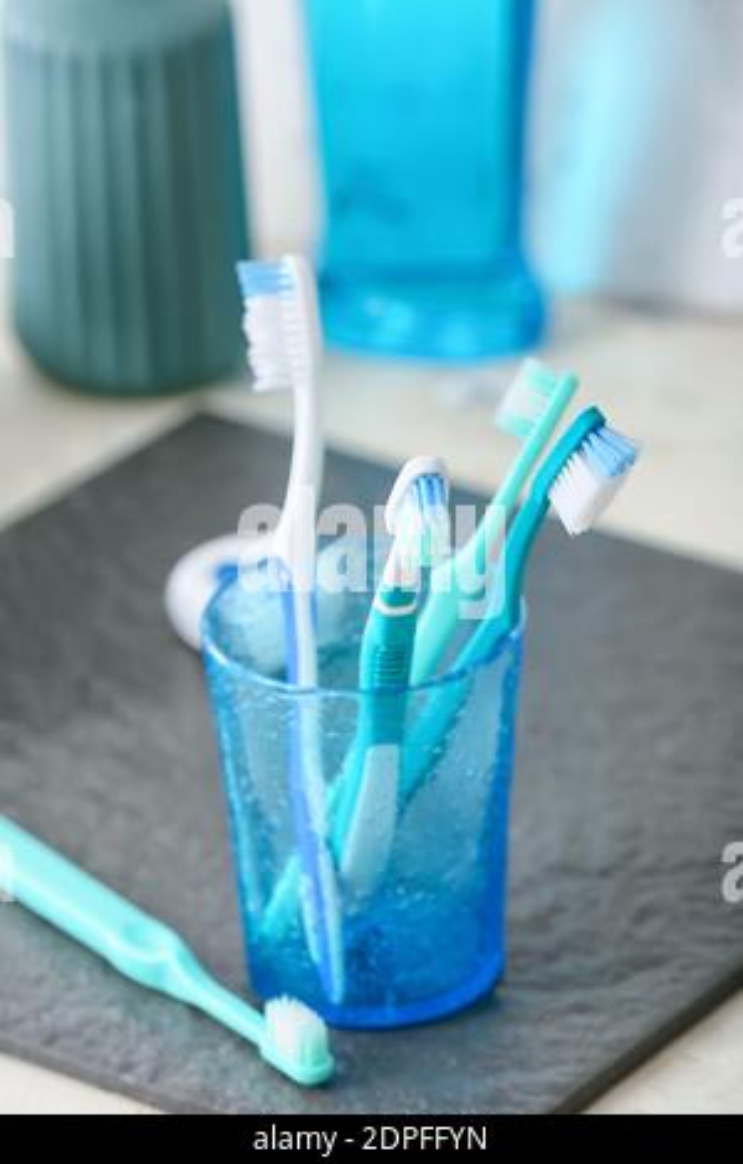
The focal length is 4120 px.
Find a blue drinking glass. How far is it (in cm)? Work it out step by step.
Location: (432, 830)
Endpoints: (278, 598), (432, 1019)
Apparent span = √((432 − 278)² + (1019 − 598)²) = 448 px
True span ≈ 11.6 cm
Distance = focal length × true span ÷ apparent span = 4120 × 11.6 ÷ 448 = 106.7 cm
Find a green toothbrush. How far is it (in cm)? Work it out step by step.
Location: (575, 508)
Endpoints: (402, 806), (605, 419)
Apparent span = √((605 − 402)² + (806 − 419)²) = 437 px
True span ≈ 10.5 cm
Distance = focal length × true span ÷ apparent span = 4120 × 10.5 ÷ 437 = 99.0 cm
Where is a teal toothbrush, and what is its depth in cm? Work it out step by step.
Location: (382, 692)
Endpoints: (278, 934), (437, 459)
Apparent span = √((437 − 278)² + (934 − 459)²) = 501 px
True span ≈ 12.4 cm
Distance = focal length × true span ÷ apparent span = 4120 × 12.4 ÷ 501 = 102.0 cm
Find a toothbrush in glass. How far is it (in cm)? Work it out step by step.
Location: (298, 570)
Endpoints: (276, 266), (335, 1001)
Apparent span = √((335 − 276)² + (1001 − 266)²) = 737 px
True span ≈ 18.7 cm
Distance = focal length × true span ÷ apparent span = 4120 × 18.7 ÷ 737 = 104.5 cm
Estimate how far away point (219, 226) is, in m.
1.42
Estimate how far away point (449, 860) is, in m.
1.07
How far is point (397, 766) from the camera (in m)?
1.03
